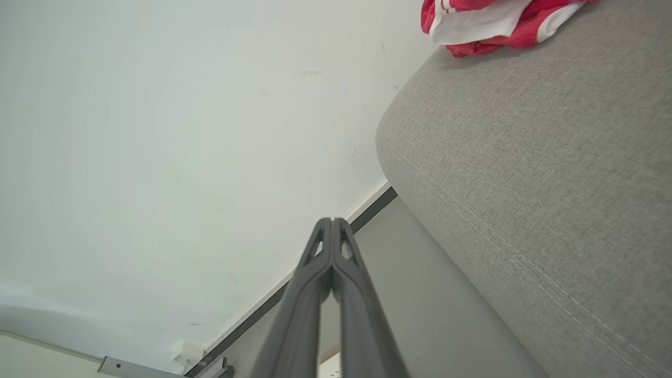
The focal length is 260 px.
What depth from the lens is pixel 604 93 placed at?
0.509 ft

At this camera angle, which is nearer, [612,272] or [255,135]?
[612,272]

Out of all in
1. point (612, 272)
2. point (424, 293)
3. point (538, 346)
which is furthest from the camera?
point (424, 293)

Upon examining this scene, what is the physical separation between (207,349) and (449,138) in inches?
45.20

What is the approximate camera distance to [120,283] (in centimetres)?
78.9

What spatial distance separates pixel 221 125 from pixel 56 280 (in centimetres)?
73.7

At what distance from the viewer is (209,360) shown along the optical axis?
3.325 ft

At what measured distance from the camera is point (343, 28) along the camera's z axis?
21.65 inches

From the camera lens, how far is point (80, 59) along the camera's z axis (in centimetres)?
49.5

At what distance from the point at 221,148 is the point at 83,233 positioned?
47.3 centimetres

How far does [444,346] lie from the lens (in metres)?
0.474

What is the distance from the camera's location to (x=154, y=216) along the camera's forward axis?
69.6 centimetres

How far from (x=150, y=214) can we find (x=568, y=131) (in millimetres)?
849

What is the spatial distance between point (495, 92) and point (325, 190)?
54.7 centimetres

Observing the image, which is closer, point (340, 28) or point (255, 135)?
point (340, 28)

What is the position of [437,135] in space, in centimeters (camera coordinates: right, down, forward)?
(11.4, -8.3, 28.2)

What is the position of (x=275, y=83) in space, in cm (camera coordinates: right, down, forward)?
(-13.7, -29.0, 58.2)

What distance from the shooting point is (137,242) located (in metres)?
0.728

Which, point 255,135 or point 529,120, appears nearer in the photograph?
point 529,120

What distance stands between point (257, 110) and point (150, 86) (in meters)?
0.229

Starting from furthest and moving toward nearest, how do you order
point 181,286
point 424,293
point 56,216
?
point 181,286 > point 56,216 > point 424,293

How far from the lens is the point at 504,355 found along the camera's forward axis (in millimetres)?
402

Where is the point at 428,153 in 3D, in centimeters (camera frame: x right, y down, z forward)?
(10.6, -6.4, 28.8)
